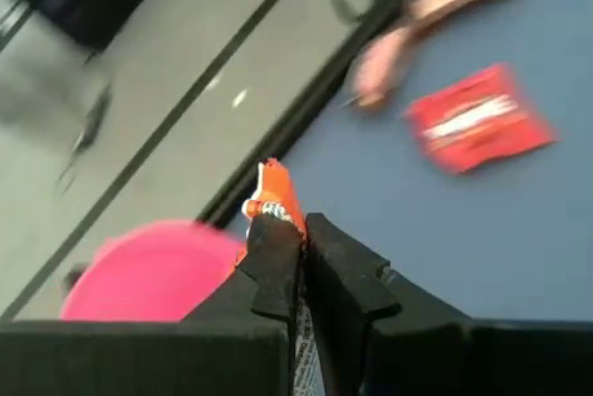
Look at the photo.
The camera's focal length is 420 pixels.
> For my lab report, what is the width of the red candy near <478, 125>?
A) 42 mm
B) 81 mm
B
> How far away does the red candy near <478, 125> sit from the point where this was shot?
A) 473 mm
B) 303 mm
B
